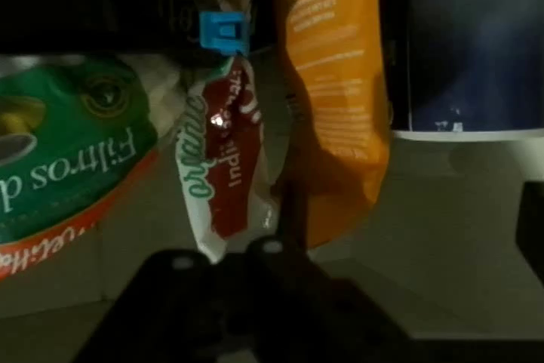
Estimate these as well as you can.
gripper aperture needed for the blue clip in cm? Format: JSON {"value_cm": 1.7}
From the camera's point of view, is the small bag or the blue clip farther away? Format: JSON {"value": "small bag"}
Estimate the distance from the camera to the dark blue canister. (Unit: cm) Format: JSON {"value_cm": 23.7}
